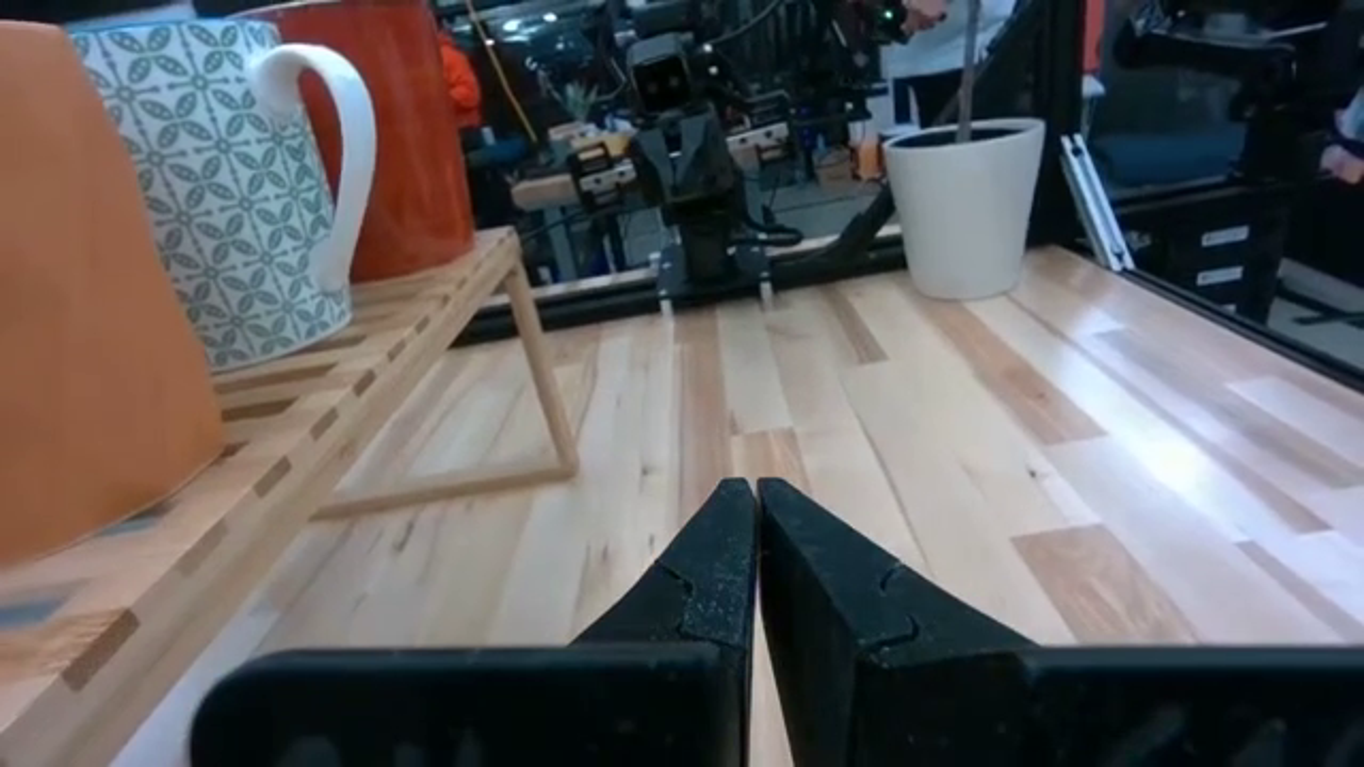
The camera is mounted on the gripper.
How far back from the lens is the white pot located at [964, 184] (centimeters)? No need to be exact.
Around 62 centimeters
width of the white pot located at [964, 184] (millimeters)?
Around 117 millimeters
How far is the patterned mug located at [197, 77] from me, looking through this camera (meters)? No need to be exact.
Around 0.21 meters
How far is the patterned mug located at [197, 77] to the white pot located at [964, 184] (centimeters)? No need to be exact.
Around 58 centimeters
